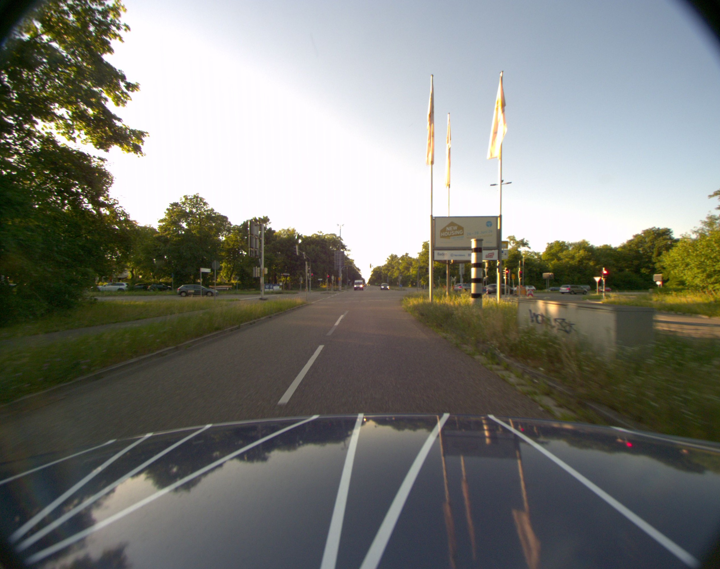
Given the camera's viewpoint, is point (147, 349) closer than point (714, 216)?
Yes

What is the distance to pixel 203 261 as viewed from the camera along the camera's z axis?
153 ft

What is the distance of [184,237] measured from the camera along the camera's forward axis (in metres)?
41.5

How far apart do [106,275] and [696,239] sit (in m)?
43.6

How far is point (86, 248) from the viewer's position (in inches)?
503

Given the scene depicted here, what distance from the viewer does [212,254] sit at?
4776cm

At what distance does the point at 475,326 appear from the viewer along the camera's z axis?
6.13 meters

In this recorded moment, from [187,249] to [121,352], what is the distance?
4593 cm

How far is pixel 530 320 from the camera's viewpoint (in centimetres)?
519

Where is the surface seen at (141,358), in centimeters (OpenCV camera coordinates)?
(-474, 153, 546)

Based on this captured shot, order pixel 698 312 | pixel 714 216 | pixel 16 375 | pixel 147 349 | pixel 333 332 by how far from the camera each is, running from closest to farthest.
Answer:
pixel 16 375 < pixel 147 349 < pixel 333 332 < pixel 698 312 < pixel 714 216

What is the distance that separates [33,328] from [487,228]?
17.5 meters

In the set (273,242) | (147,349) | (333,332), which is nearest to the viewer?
(147,349)

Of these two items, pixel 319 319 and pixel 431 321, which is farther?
pixel 319 319

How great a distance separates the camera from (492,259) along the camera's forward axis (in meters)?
12.0

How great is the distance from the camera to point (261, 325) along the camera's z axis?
10.4 metres

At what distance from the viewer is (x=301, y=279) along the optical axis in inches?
2168

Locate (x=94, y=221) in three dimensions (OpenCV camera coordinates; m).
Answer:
(-15.14, -3.74, 14.32)

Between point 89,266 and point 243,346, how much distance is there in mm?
12271

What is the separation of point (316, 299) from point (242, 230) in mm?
45341

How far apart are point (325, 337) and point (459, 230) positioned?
8.28 m

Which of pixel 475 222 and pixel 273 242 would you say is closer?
pixel 475 222

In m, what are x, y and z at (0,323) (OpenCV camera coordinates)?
(-13.23, 1.31, 9.26)
